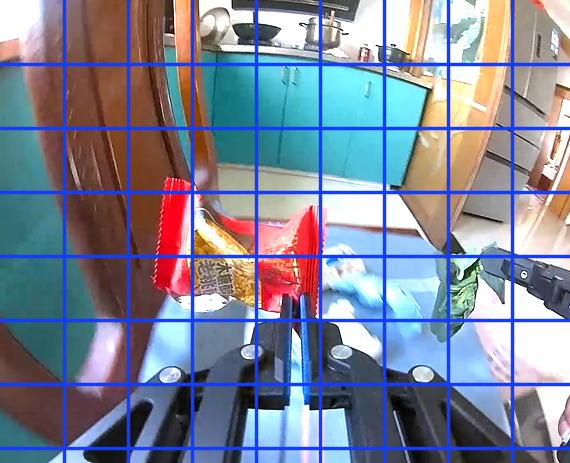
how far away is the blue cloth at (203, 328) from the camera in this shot approximately 11.5 inches
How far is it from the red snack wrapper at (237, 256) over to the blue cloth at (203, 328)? approximately 8.8 inches
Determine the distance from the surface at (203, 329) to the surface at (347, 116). approximately 63.0 inches
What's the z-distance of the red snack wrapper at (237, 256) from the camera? approximately 4.4 inches
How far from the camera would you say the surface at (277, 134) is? approximately 64.1 inches
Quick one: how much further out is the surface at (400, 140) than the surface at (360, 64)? approximately 11.1 inches
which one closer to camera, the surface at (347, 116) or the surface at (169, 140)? the surface at (169, 140)
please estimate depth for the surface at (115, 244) approximately 7.1 inches
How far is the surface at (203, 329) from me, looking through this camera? approximately 11.5 inches
